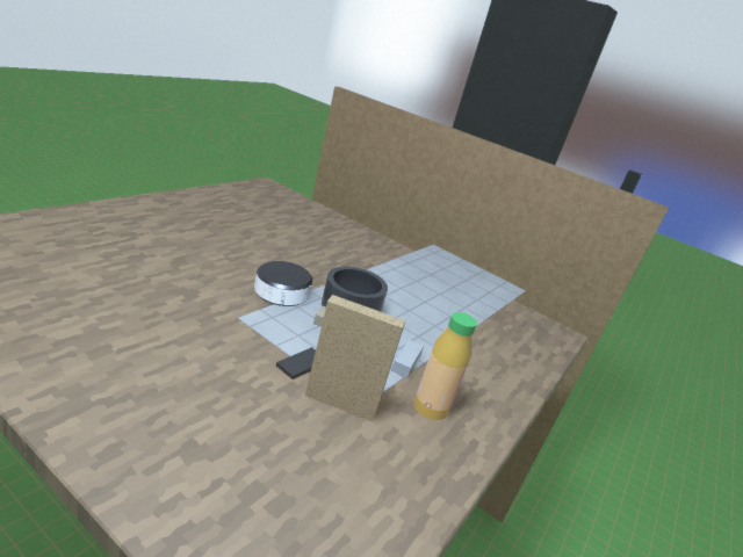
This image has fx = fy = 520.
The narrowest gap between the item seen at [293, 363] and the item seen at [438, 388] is 12.0cm.
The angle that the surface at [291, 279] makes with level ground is 0 deg.
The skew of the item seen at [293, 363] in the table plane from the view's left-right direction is 49 deg.
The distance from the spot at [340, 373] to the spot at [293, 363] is 8.7cm.
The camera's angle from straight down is 64 deg.
